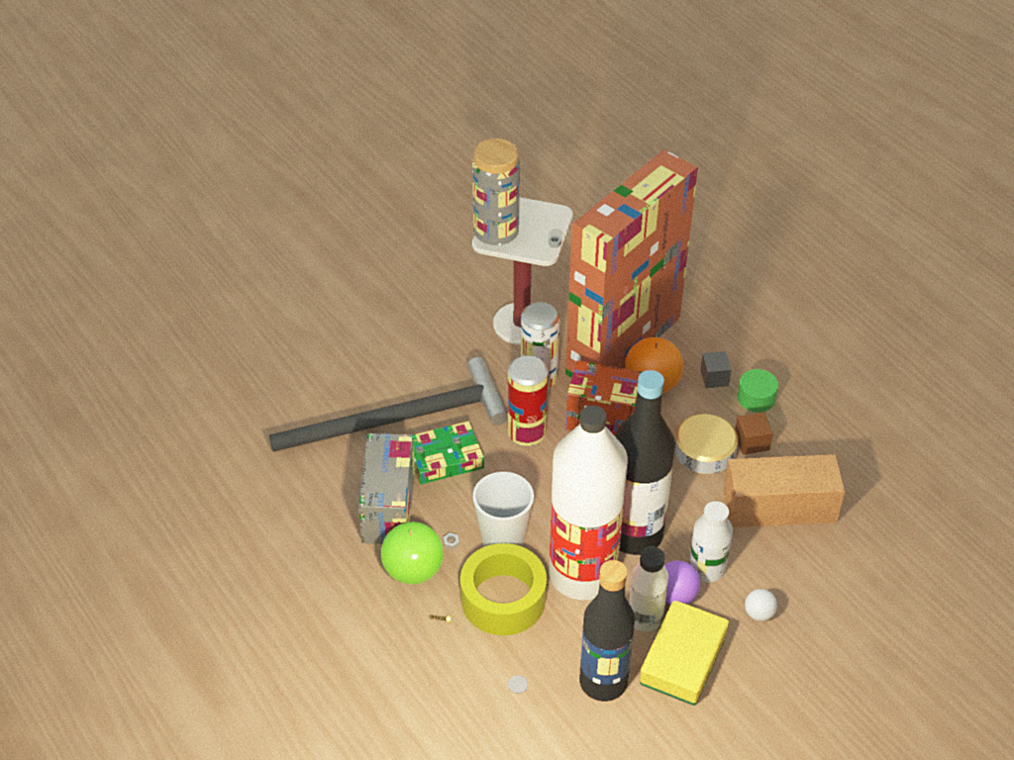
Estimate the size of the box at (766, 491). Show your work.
Real size: about 15.3 cm
Edge pixels: (724, 493), (843, 488)
Size in pixels = sqrt((843 - 724)^2 + (493 - 488)^2) = 119 px
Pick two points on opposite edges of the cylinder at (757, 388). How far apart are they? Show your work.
Real size: about 6.2 cm
Edge pixels: (753, 410), (761, 369)
Size in pixels = sqrt((761 - 753)^2 + (410 - 369)^2) = 42 px
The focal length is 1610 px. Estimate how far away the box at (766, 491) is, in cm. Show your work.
Distance from the camera = focal length * real size / size in pixels = 1610 * 15.3 / 119 = 207.0 cm
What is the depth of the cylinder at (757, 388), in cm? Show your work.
Distance from the camera = focal length * real size / size in pixels = 1610 * 6.2 / 42 = 237.7 cm
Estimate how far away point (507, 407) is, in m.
2.27
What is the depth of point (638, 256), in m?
2.16
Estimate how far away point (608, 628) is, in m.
1.84
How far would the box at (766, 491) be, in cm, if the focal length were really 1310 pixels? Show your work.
Distance from the camera = focal length * real size / size in pixels = 1310 * 15.3 / 119 = 168.4 cm
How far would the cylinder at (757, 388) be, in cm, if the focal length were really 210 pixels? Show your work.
Distance from the camera = focal length * real size / size in pixels = 210 * 6.2 / 42 = 31.0 cm
